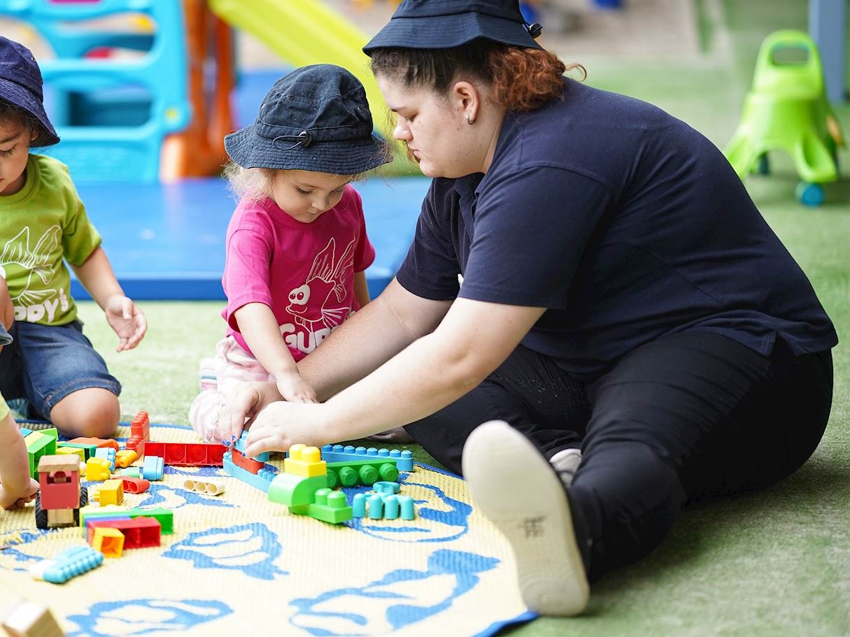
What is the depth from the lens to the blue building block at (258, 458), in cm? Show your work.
Edges: (240, 434), (271, 464)
True span across the line of sight ≈ 8.0 cm
Apparent span = √((271 - 240)² + (464 - 434)²) = 43 px
Focal length ≈ 1280 px
Depth = focal length × true span / apparent span = 1280 × 8.0 / 43 = 238.1 cm
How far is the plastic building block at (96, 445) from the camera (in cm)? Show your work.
Edges: (61, 445), (118, 445)
True span across the line of sight ≈ 11.3 cm
Apparent span = 118 - 61 = 57 px
Depth = focal length × true span / apparent span = 1280 × 11.3 / 57 = 253.8 cm
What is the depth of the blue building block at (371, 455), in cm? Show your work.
Edges: (322, 455), (414, 461)
True span across the line of sight ≈ 17.1 cm
Apparent span = √((414 - 322)² + (461 - 455)²) = 92 px
Depth = focal length × true span / apparent span = 1280 × 17.1 / 92 = 237.9 cm
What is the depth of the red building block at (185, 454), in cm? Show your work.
Edges: (144, 453), (224, 454)
True span across the line of sight ≈ 15.2 cm
Apparent span = √((224 - 144)² + (454 - 453)²) = 80 px
Depth = focal length × true span / apparent span = 1280 × 15.2 / 80 = 243.2 cm
